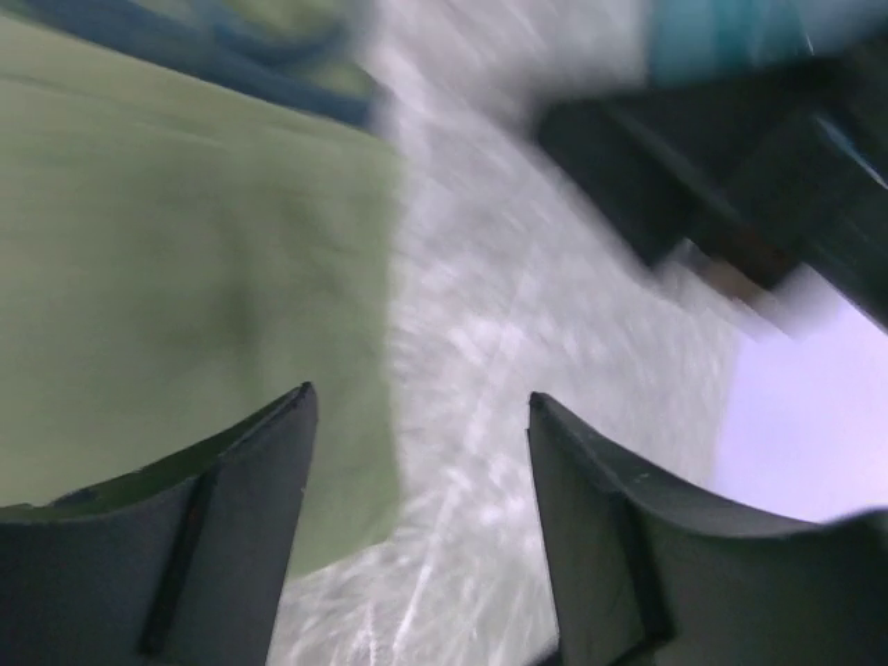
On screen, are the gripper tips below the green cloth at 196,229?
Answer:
Yes.
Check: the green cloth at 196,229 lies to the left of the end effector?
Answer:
Yes.
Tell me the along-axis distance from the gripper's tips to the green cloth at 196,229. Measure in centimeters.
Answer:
8 cm in the pointing direction.
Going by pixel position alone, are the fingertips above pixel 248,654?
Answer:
Yes.
